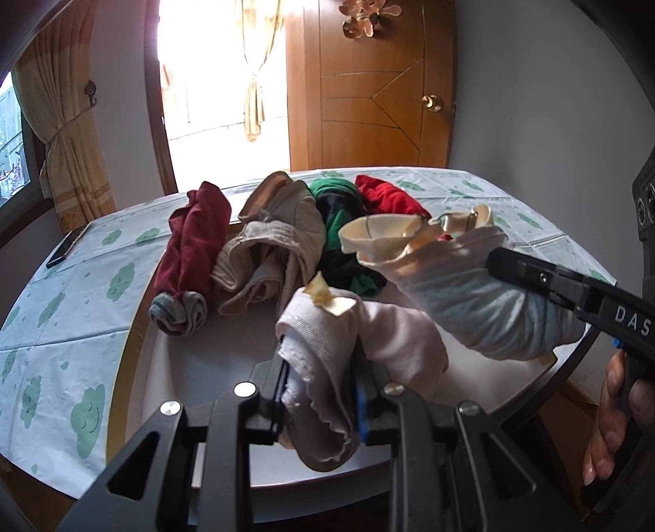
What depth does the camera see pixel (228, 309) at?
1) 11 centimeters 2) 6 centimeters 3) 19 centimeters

3

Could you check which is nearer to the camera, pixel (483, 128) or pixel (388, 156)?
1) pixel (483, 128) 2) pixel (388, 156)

1

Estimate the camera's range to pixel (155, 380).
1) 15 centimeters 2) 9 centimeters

1

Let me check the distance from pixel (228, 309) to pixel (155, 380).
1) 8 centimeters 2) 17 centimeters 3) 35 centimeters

1

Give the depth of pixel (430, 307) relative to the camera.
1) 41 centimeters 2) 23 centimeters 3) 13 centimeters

3

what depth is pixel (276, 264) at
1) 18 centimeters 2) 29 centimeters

1

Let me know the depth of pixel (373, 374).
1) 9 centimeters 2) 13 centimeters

1

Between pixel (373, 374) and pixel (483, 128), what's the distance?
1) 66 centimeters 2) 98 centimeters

2

